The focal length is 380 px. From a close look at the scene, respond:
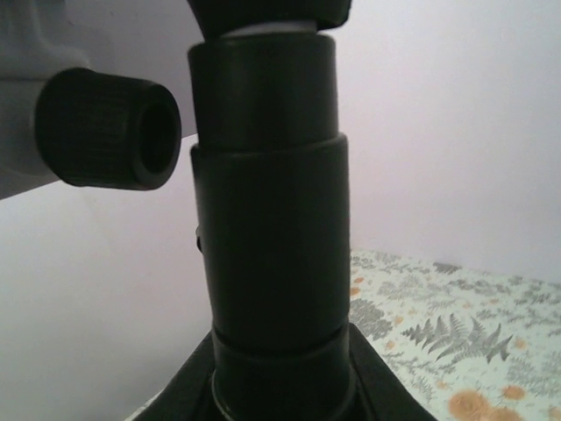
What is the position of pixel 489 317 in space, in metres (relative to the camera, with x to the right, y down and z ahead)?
(0.320, 0.164, 0.571)

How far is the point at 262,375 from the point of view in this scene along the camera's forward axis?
0.210 feet

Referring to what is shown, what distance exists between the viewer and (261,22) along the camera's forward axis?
2.09 inches

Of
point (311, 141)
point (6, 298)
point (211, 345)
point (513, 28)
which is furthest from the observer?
point (6, 298)

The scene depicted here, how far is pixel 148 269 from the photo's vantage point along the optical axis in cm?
74.8

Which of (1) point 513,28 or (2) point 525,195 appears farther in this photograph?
(2) point 525,195

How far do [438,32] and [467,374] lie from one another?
18.61 inches

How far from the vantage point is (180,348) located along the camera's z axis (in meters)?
0.791

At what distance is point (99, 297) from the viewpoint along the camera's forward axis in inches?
27.54

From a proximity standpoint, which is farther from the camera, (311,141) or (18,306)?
(18,306)

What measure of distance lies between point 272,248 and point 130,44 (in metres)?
0.079

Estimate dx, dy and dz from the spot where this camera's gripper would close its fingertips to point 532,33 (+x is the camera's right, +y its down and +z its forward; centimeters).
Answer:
(30.1, -24.7, 35.5)

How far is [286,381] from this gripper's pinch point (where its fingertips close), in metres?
0.032

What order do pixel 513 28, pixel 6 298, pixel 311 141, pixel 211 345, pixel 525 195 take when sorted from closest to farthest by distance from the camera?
pixel 311 141, pixel 211 345, pixel 513 28, pixel 525 195, pixel 6 298

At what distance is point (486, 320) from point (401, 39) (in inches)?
17.68

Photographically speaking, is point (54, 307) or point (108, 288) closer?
point (54, 307)

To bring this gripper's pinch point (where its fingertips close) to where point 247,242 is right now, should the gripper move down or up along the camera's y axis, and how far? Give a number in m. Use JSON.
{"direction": "up", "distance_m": 0.030}

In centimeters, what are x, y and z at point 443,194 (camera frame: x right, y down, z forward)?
(28.6, -2.8, 65.9)

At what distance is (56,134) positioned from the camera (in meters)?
0.074

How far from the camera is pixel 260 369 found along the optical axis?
64 millimetres

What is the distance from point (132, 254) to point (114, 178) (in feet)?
2.319

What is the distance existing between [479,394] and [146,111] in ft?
1.769

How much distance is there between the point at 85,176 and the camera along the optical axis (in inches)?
3.08

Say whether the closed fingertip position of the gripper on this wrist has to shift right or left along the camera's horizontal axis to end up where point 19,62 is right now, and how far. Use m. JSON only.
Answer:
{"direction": "left", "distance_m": 0.052}

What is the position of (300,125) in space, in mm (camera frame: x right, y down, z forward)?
(3, -12, 55)

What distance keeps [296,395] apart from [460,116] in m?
0.596

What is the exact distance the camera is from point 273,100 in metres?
0.054
